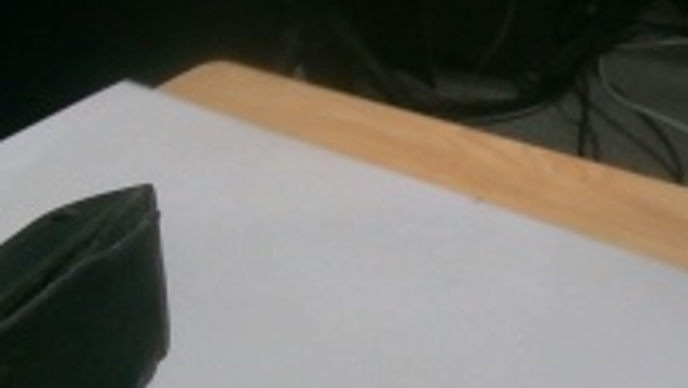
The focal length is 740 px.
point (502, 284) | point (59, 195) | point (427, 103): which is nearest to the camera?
point (502, 284)

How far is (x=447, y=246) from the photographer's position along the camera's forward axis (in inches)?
16.93

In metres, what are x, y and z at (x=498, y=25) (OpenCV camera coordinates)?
(0.346, -0.375, 1.609)

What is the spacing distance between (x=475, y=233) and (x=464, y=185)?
0.272 feet

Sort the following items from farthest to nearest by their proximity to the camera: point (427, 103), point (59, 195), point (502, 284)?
point (427, 103) > point (59, 195) > point (502, 284)

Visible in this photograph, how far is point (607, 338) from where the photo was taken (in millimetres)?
348

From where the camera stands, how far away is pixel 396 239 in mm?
443

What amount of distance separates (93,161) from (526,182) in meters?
0.330

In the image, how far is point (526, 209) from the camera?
1.566 feet

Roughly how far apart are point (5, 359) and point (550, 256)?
36.9cm

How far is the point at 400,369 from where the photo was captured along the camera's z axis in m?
0.361

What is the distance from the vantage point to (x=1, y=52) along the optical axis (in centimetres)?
130.1

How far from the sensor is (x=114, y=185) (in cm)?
55.9

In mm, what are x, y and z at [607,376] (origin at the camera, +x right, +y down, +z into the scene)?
(122, 84, 331)

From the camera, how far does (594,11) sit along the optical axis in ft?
6.096

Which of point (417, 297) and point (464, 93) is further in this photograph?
point (464, 93)

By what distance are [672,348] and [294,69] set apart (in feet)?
4.678

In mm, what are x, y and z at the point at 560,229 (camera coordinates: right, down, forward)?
(127, 21, 421)

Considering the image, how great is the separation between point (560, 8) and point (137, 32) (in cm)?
95.8

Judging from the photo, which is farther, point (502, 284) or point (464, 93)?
point (464, 93)

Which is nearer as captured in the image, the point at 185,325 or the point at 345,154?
the point at 185,325

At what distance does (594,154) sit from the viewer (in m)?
1.563

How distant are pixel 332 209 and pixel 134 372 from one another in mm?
400
